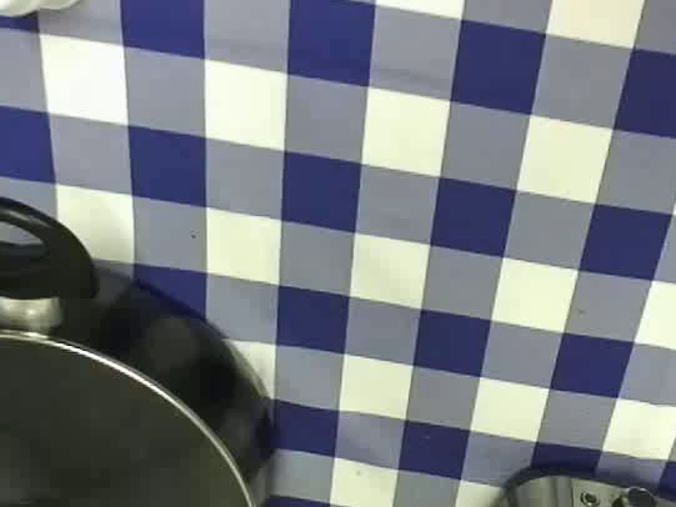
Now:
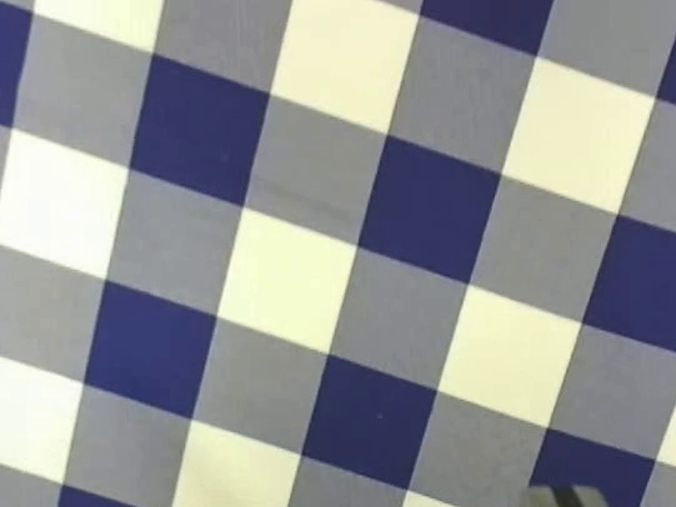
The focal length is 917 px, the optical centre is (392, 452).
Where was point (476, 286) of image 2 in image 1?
[536, 115]
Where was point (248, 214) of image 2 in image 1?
[372, 91]
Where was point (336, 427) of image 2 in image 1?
[451, 224]
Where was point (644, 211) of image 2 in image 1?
[652, 43]
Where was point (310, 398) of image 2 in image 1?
[431, 208]
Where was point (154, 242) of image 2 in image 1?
[312, 121]
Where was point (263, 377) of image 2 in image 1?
[398, 199]
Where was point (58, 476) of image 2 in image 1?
[275, 280]
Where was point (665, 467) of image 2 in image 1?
out of view
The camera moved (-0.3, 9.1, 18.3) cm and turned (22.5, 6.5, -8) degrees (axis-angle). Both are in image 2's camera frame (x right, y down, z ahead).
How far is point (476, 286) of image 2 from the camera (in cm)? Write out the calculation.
In image 1: (536, 115)
Lens distortion: small
Without the rotation = (536, 115) rotated by (-22.5, -6.5, 8) degrees = (443, 504)
Shift in y = 504 - 286 = 218 px
Pixels from centre = 504 - 452 = 52 px
Depth = (focal length * move down - pixels from centre * move ahead) / shift = (917 * 9.1 - 52 * 18.3) / 218 = (8344.7 - 951.6) / 218 = 7393.1 / 218 = 33.9 cm
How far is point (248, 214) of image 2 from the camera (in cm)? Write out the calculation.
In image 1: (372, 91)
Lens distortion: small
Without the rotation = (372, 91) rotated by (-22.5, -6.5, 8) degrees = (294, 460)
Shift in y = 460 - 214 = 246 px
Pixels from centre = 460 - 452 = 8 px
Depth = (focal length * move down - pixels from centre * move ahead) / shift = (917 * 9.1 - 8 * 18.3) / 246 = (8344.7 - 146.4) / 246 = 8198.3 / 246 = 33.3 cm
